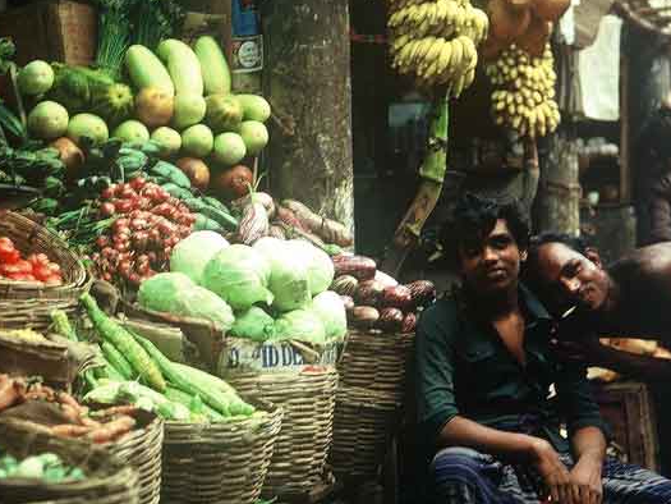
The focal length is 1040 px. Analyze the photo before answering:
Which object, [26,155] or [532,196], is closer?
[26,155]

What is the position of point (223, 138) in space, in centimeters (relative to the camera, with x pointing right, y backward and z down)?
(-53, -493, -53)

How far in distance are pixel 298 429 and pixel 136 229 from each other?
1039mm

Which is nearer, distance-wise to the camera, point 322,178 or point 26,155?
point 26,155

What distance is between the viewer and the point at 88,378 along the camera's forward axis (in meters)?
2.90

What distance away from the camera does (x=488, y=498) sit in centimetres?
334

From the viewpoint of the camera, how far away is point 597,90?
26.0 ft

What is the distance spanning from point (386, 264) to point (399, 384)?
143 cm

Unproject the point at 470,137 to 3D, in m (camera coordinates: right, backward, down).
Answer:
(0.88, -6.73, -0.74)

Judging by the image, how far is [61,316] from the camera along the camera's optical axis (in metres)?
3.09

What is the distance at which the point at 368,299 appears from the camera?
443cm

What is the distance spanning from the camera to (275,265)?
3.99 m

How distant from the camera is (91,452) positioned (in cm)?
213

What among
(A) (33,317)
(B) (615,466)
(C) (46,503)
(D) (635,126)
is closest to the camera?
(C) (46,503)

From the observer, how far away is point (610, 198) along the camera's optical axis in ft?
33.0

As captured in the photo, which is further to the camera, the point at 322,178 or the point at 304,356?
the point at 322,178

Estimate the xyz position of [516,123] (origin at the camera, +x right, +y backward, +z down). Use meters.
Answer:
(1.11, -6.32, -0.78)

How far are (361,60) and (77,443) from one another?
17.2 feet

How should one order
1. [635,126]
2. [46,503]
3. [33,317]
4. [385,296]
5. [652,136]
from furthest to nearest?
1. [635,126]
2. [652,136]
3. [385,296]
4. [33,317]
5. [46,503]

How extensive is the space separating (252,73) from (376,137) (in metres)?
1.81

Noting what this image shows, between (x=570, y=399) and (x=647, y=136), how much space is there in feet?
10.1

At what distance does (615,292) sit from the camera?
12.9 feet

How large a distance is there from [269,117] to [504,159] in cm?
202
